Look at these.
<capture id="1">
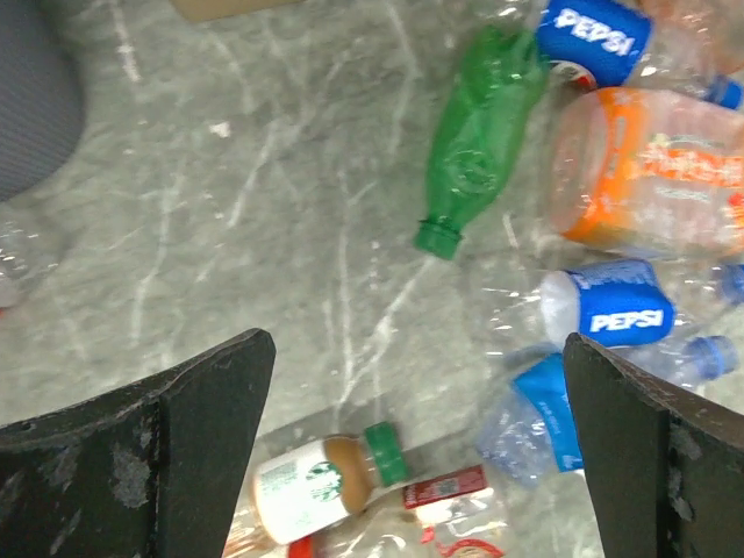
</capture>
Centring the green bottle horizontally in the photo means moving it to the left.
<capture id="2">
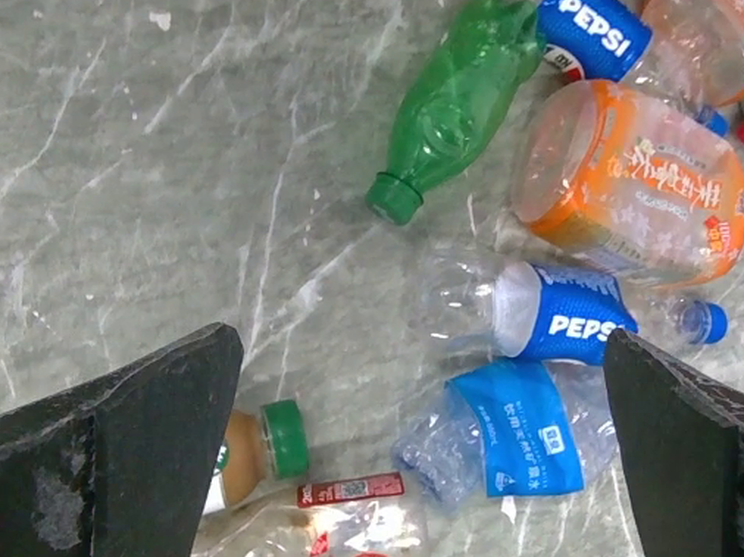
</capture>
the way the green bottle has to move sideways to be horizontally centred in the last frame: left.
